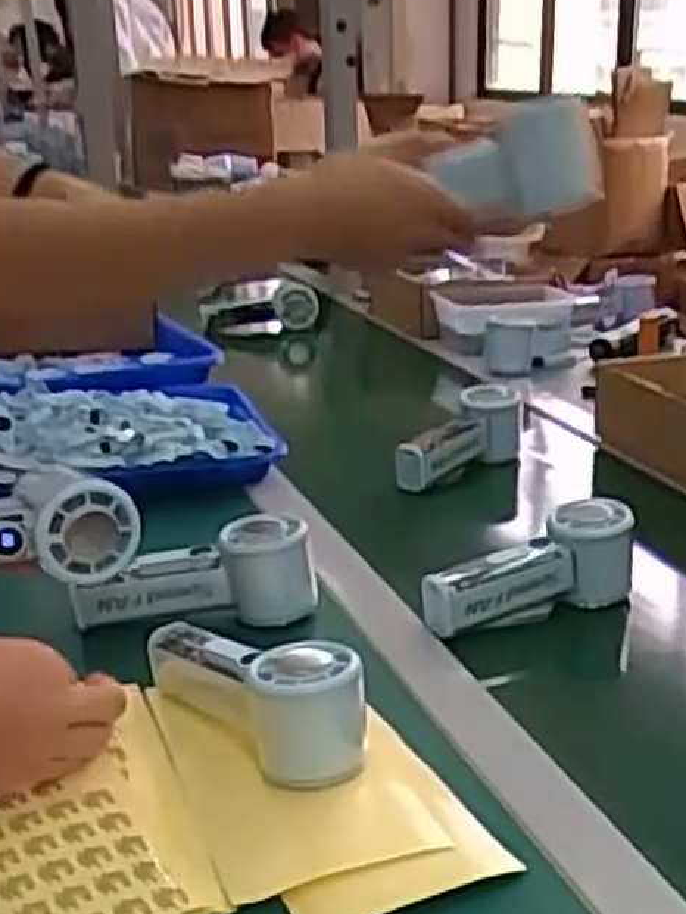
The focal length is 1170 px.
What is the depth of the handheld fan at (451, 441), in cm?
104.6
